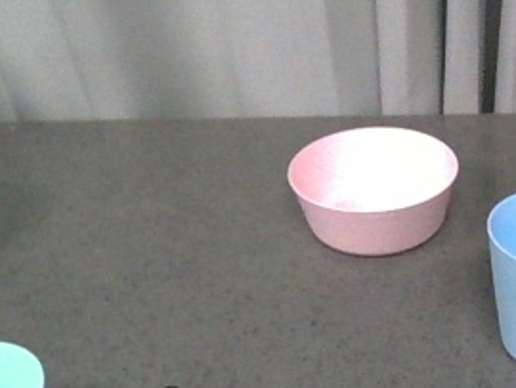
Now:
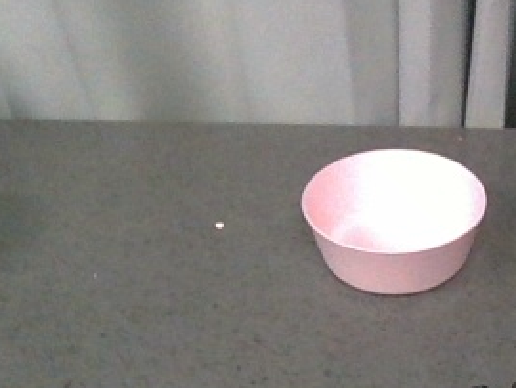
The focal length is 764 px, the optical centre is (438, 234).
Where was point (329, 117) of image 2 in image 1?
[315, 109]
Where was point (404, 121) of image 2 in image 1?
[385, 110]
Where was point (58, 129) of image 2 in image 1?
[61, 128]
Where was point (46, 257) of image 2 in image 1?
[53, 236]
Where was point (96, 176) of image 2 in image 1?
[98, 167]
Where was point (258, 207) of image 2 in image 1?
[250, 188]
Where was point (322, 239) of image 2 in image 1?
[305, 204]
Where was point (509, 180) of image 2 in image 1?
[484, 157]
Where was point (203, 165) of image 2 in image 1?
[198, 154]
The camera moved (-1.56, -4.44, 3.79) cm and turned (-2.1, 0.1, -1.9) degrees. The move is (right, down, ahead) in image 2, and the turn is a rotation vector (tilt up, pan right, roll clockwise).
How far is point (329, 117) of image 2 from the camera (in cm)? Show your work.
Same point in image 1: (315, 109)
Lens distortion: small
Without the rotation = (315, 109) rotated by (2.1, -0.1, 1.9) degrees = (317, 76)
Shift in y = 76 - 117 = -41 px
Pixels from centre = 76 - 234 = -158 px
Depth = (focal length * move down - pixels from centre * move ahead) / shift = (764 * (-4.44) - (-158) * 3.79) / (-41) = (-3392.16 - (-598.82)) / (-41) = -2793.34 / (-41) = 68.1 cm
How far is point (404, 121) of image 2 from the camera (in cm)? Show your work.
Same point in image 1: (385, 110)
Lens distortion: small
Without the rotation = (385, 110) rotated by (2.1, -0.1, 1.9) degrees = (388, 79)
Shift in y = 79 - 121 = -42 px
Pixels from centre = 79 - 234 = -155 px
Depth = (focal length * move down - pixels from centre * move ahead) / shift = (764 * (-4.44) - (-155) * 3.79) / (-42) = (-3392.16 - (-587.45)) / (-42) = -2804.71 / (-42) = 66.8 cm
